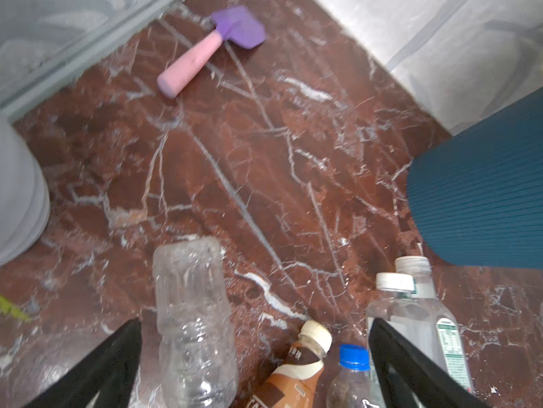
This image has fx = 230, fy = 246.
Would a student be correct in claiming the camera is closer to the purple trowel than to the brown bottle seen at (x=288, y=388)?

No.

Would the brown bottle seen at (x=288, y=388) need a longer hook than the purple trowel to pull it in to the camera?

No.

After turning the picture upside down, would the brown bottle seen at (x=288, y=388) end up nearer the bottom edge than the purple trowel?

No.

